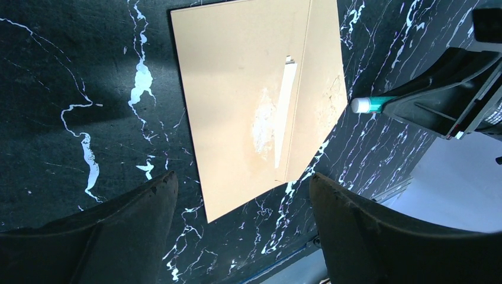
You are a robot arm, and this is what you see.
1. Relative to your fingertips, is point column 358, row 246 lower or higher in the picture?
lower
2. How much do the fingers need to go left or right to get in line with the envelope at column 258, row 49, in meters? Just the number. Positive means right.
0.012
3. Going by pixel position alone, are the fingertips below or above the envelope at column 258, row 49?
below
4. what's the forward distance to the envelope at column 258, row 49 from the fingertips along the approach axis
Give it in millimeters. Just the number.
94
